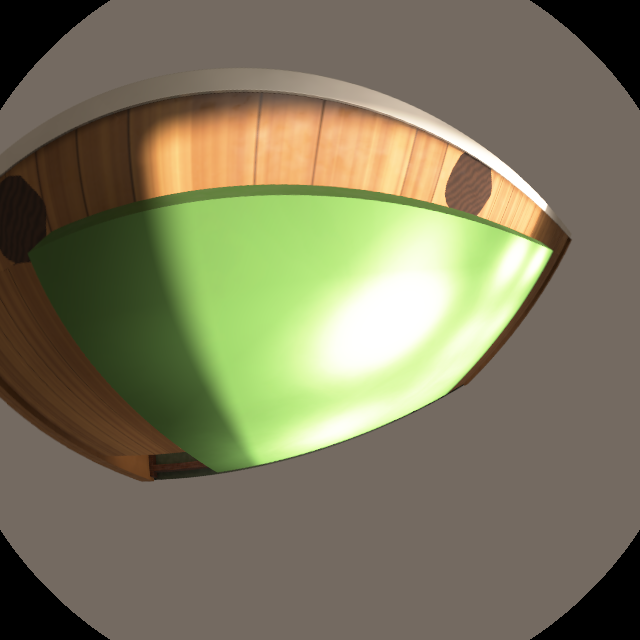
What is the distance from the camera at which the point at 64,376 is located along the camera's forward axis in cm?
47.5

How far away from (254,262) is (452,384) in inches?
77.93

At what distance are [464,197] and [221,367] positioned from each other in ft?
3.012

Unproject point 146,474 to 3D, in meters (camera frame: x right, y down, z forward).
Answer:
(-1.735, 1.545, 1.469)

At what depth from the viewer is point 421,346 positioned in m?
0.846

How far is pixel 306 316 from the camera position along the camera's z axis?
497 millimetres

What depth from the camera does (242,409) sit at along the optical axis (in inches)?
27.17

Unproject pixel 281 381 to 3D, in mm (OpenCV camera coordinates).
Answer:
(-112, 178, 647)

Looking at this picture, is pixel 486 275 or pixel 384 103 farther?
pixel 486 275

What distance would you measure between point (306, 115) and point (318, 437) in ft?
4.673

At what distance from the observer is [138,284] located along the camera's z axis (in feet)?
0.974

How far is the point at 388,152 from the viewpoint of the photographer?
0.445 m

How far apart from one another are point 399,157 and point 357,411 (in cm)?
110.4

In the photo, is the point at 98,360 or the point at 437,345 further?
the point at 437,345

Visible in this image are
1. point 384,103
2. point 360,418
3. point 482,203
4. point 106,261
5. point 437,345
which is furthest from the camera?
point 360,418

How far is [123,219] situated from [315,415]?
947 mm

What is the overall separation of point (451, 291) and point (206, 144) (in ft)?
2.505

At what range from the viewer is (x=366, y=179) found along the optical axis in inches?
19.11

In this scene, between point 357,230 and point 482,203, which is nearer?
point 357,230

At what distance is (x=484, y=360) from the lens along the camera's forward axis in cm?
259.8

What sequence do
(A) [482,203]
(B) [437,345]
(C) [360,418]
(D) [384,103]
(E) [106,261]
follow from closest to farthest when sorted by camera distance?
(E) [106,261]
(D) [384,103]
(A) [482,203]
(B) [437,345]
(C) [360,418]

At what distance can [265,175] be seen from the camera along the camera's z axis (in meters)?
0.407

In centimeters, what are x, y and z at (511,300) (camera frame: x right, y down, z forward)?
(109.1, -11.1, 99.4)
